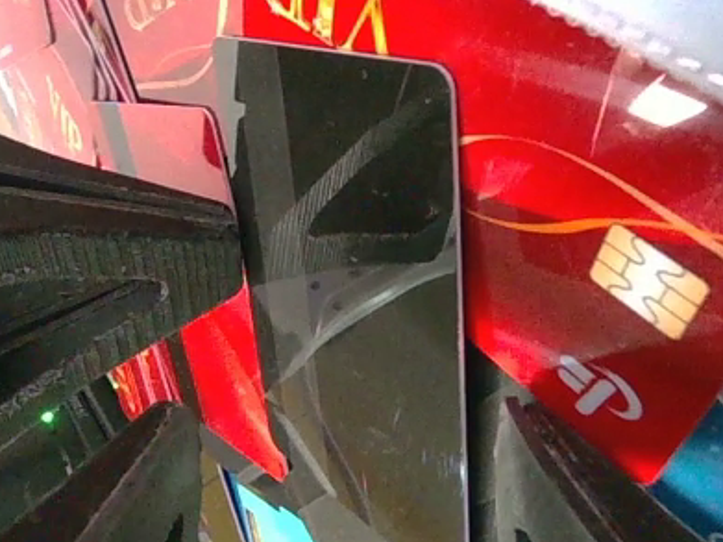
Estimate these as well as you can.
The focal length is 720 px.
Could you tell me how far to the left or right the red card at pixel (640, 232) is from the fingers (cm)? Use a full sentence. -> With respect to the gripper tips, the lateral displacement of the red card at pixel (640, 232) is 2.8cm right.
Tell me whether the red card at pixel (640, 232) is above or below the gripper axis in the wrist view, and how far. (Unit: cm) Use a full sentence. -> In the wrist view, the vertical jog that puts the tool tip in line with the red card at pixel (640, 232) is 3.8cm up.
